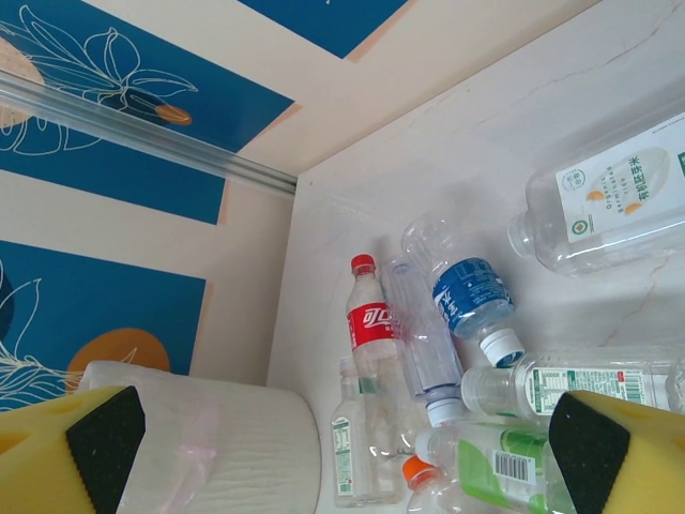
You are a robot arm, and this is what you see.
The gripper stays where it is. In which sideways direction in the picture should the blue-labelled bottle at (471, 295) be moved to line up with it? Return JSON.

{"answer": "left"}

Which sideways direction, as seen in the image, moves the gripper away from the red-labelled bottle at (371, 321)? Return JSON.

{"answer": "left"}

